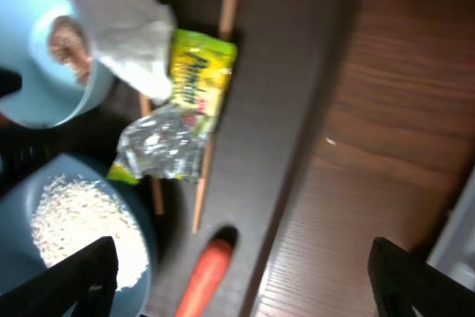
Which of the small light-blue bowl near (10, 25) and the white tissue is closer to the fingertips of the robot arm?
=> The white tissue sits closer.
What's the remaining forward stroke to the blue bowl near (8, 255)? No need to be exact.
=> 164 mm from the fingertips.
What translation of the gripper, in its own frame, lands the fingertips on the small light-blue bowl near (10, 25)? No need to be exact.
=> Move 215 mm to the left, 73 mm up and 207 mm forward.
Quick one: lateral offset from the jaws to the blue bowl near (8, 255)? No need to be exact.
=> 264 mm to the left, roughly.
